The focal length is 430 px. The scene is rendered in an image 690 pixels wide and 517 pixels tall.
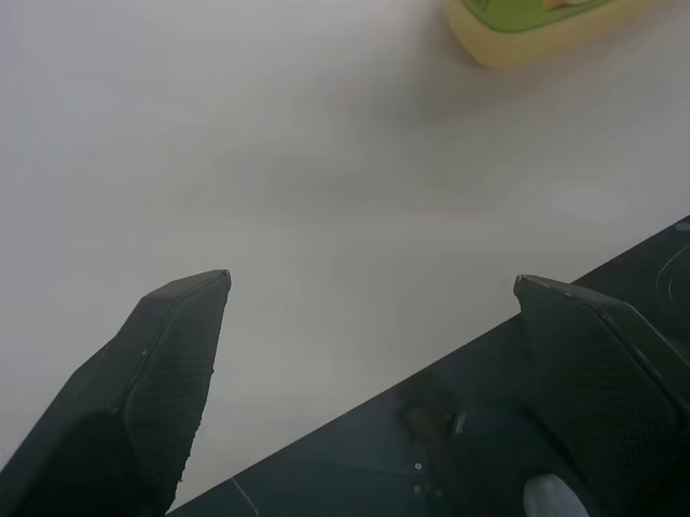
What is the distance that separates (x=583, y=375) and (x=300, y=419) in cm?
15.0

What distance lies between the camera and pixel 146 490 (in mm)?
62

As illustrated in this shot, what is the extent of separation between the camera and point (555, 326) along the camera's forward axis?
0.271ft

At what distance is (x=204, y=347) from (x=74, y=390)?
0.086ft

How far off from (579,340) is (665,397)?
0.018 meters

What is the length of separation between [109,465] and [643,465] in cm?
7.5

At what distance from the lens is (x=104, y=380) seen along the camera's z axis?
0.060m

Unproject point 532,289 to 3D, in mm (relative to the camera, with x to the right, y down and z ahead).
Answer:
(42, 6, 94)

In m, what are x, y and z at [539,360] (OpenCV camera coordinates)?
(0.041, 0.021, 0.088)

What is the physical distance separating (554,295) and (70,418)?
0.275ft

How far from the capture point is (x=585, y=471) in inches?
2.86

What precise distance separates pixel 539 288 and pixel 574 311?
15 mm

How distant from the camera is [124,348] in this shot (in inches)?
2.52

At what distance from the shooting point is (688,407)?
0.055 metres

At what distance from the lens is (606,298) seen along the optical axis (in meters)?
0.076

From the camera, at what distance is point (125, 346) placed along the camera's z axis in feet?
0.212

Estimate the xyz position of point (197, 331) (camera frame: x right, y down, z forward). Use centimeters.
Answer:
(-2.7, 1.3, 7.9)

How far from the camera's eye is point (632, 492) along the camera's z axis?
63 millimetres
